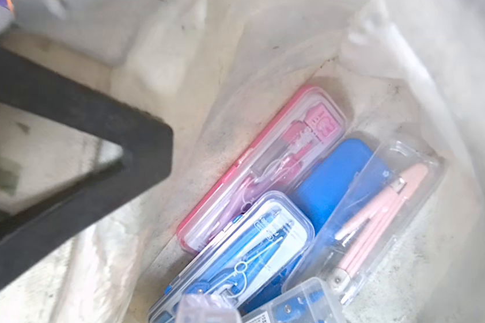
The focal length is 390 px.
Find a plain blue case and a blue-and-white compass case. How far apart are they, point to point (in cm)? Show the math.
Plain blue case: pixel (334, 176), depth: about 28.4 cm
Blue-and-white compass case: pixel (235, 251), depth: about 29.4 cm
Difference in the image plane: about 9.0 cm
Depth difference = 29.4 - 28.4 = 1.0 cm
Distance = sqrt(difference in the image plane^2 + depth difference^2) = sqrt(9.0^2 + 1.0^2) = 9.1 cm
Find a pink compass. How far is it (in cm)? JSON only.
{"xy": [379, 216], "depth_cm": 27.1}
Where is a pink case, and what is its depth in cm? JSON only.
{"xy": [269, 155], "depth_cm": 28.9}
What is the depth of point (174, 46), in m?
0.104
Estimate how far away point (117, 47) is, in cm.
9.6
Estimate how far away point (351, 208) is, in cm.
27.9
